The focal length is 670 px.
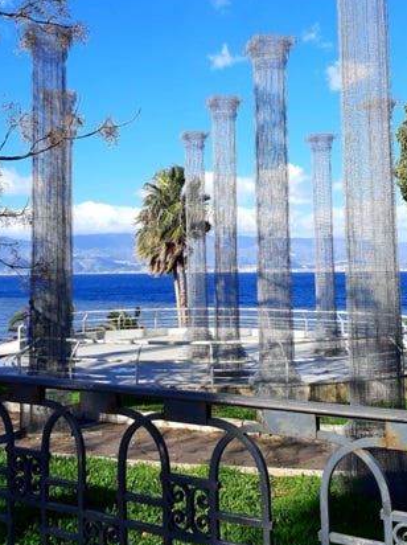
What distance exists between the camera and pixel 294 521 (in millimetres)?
5083

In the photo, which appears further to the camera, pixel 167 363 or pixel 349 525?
pixel 167 363

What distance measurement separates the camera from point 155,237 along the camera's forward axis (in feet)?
95.6

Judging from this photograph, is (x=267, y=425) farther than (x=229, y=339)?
No

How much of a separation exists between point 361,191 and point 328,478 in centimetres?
494

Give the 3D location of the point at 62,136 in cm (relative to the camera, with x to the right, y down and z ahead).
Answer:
(-137, -131, 641)

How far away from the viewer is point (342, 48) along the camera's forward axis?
6178mm

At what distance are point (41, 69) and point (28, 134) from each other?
7.63ft

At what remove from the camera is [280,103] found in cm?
949

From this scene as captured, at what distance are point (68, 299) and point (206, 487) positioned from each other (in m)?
7.12

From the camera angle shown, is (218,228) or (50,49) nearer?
(50,49)

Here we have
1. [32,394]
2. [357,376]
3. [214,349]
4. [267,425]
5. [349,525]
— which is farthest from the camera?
[214,349]

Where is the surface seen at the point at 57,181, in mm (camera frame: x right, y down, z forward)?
(-1873, -1161, 8496)

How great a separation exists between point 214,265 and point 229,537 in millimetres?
8771

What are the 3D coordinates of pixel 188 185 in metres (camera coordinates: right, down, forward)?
(-0.36, -2.02, 15.57)

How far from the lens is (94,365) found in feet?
42.7

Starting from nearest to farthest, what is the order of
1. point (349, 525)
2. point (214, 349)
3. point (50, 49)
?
point (349, 525) → point (50, 49) → point (214, 349)

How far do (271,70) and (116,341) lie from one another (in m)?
10.3

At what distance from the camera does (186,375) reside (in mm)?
12160

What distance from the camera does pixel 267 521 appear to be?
5.63 ft

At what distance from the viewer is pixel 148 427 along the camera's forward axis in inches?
74.6

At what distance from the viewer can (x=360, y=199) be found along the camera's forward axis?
6.31m

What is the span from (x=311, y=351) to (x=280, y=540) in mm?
10451
